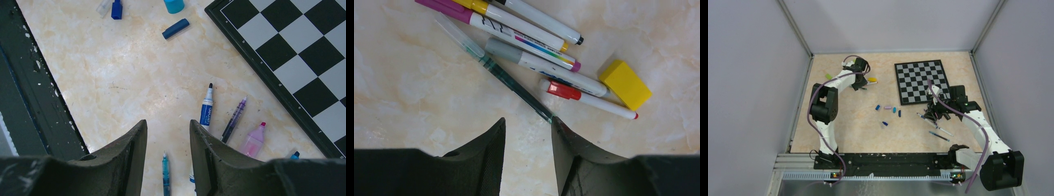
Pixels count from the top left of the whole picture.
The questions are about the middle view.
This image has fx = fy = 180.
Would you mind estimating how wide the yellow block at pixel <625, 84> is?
2.5 cm
